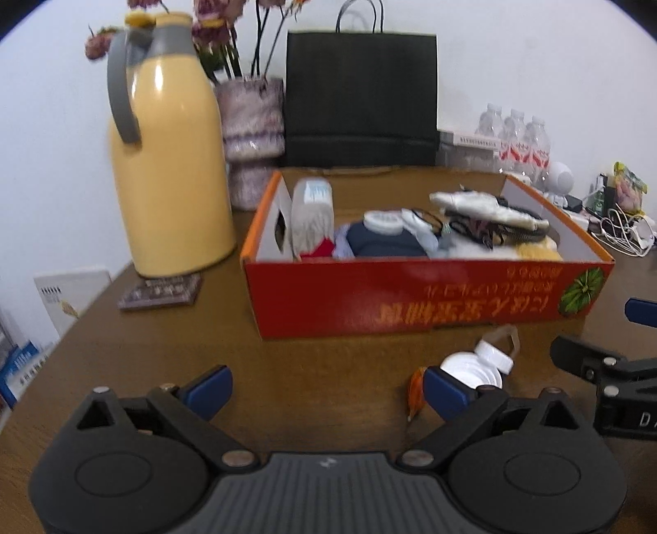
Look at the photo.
Distance (the dark coaster at [160, 292], the dark blue pouch at [382, 242]):
22.6 centimeters
Distance (the black paper bag at [361, 99], the red cardboard box at [411, 300]):
39.0 centimeters
Distance (the white round tin at [384, 222], the yellow thermos jug at [168, 164]):
22.6 centimeters
Distance (the flower vase at [253, 136], the spot at pixel [191, 112]):
20.5 centimeters
Distance (the small white lidded container at [481, 366], the spot at pixel [157, 138]):
33.7 centimeters
Distance (the spot at pixel [77, 331], the spot at pixel [145, 117]):
22.4 centimeters
